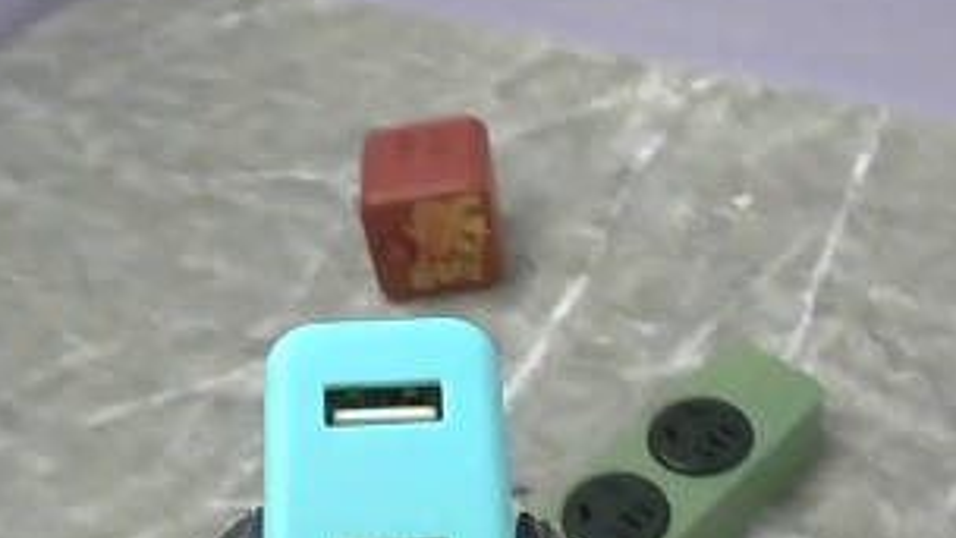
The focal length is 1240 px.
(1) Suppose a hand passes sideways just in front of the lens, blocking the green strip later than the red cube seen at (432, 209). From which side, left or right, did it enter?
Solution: left
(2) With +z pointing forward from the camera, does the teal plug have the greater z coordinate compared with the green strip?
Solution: no
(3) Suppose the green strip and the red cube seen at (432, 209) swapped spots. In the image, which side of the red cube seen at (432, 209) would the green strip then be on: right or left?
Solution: left
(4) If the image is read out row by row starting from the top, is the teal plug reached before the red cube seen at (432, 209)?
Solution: no
